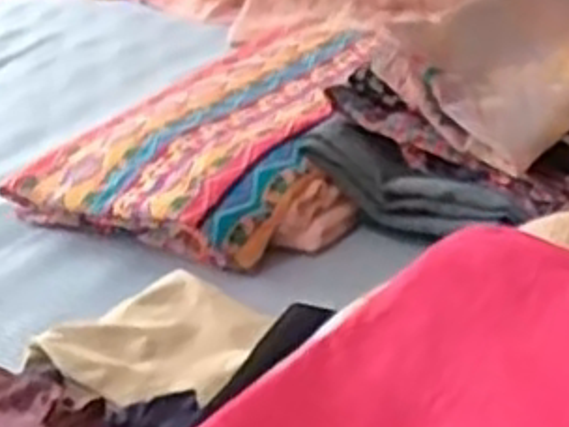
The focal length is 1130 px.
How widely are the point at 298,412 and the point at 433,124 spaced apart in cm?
26.7

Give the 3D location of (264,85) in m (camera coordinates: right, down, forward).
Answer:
(-0.015, -0.107, 0.951)

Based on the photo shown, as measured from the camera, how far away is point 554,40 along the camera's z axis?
77.7 centimetres

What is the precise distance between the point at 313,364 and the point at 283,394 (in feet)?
0.076

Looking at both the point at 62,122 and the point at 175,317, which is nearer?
the point at 175,317

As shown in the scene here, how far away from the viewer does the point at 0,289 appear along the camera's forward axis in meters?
0.839

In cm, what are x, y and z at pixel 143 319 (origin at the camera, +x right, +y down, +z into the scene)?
(-8.5, 6.5, 72.5)

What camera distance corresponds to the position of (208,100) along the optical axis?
939 millimetres

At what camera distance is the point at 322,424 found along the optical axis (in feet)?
1.793

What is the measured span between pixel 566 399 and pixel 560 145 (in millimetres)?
214

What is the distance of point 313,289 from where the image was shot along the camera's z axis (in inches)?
30.59

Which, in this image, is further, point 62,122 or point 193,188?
point 62,122

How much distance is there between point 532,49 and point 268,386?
33.7 centimetres

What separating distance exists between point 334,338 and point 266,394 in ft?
0.152

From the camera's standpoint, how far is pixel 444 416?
0.532 metres

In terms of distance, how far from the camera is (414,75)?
756mm

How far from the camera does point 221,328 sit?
0.707m

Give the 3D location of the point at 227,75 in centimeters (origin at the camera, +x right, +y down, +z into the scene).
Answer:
(-4.7, -11.8, 98.7)

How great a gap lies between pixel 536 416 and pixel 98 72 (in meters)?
0.783

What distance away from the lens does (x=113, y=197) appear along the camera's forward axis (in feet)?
2.743
